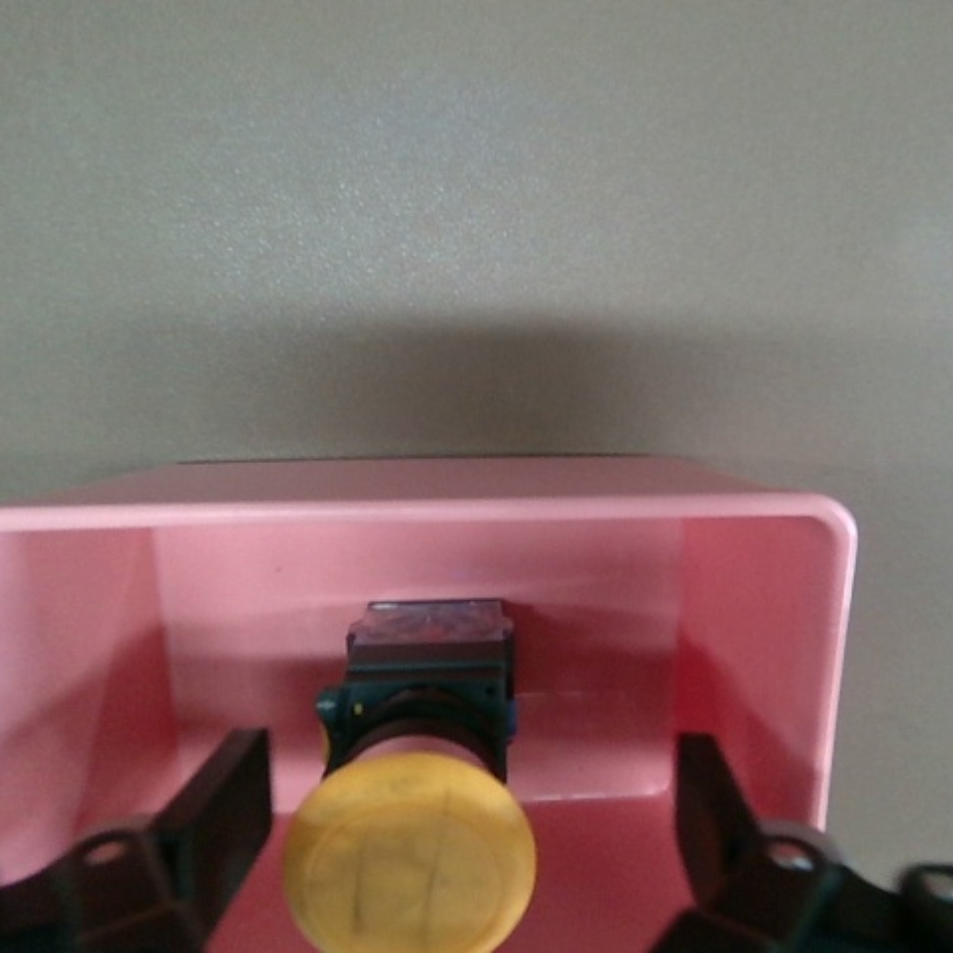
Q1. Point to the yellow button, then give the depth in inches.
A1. (411, 856), 4.4 inches

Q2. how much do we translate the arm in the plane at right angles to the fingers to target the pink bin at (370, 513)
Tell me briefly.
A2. You'd go 0.6 inches left and 2.3 inches up.

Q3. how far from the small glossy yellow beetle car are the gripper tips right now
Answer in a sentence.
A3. I can't find the small glossy yellow beetle car in this picture.

